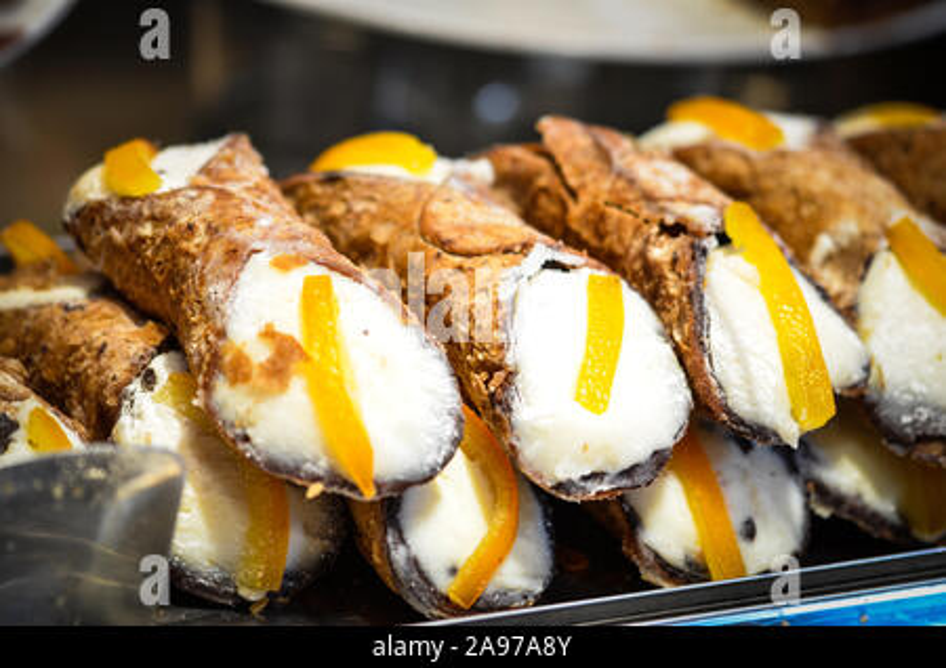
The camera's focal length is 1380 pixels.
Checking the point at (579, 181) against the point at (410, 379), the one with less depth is the point at (410, 379).
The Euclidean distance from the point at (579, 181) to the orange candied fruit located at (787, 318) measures 7.1 centimeters.
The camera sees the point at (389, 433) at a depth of 27.5 centimeters.
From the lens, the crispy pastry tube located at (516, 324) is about 30.0 centimeters away.
